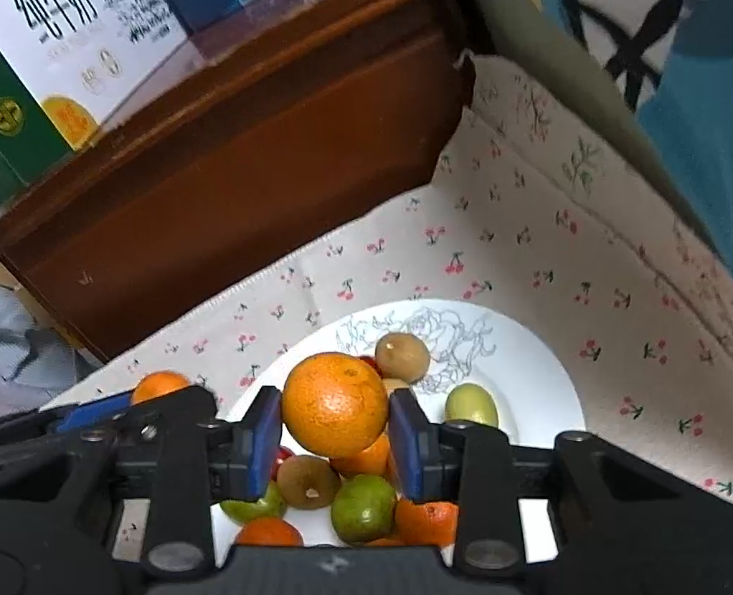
- is the surface at <1, 117> nearer to camera compared to the surface at <347, 492>
- no
- Find the depth of the surface at <648, 115>.
- about 15.3 cm
- Need depth of the surface at <156, 355> from the camera.
- about 41.0 cm
